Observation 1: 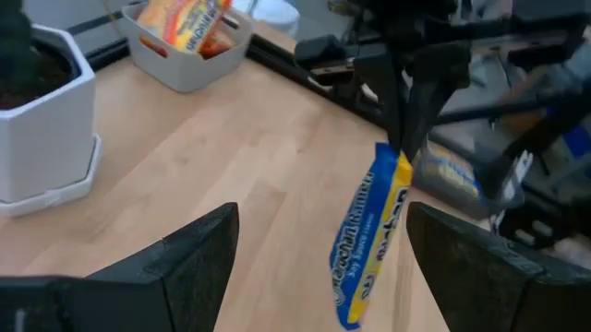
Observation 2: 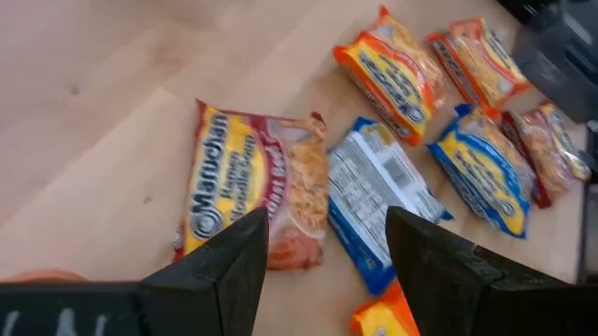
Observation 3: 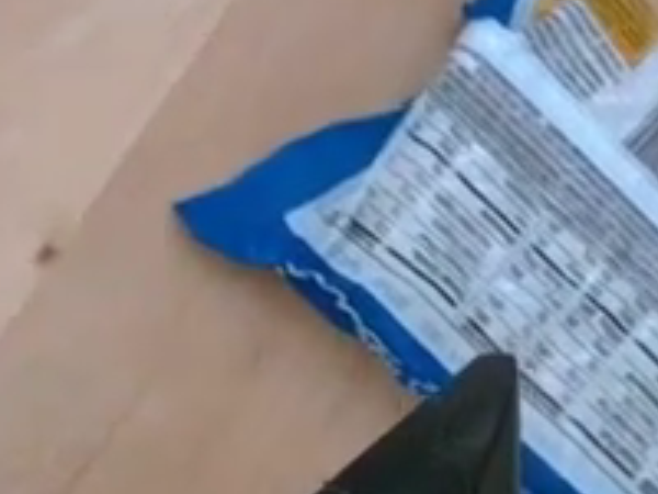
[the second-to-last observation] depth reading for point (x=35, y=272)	0.183 m
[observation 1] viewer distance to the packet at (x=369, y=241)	0.205 m
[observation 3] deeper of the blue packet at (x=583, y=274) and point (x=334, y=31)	point (x=334, y=31)
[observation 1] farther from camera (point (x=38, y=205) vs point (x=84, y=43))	point (x=84, y=43)
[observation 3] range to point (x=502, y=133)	0.214 m
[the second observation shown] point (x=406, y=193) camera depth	0.274 m
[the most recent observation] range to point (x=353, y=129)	0.229 m
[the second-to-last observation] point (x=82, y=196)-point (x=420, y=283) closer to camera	point (x=420, y=283)
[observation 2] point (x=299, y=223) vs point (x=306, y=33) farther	point (x=306, y=33)
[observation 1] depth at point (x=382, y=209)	0.195 m
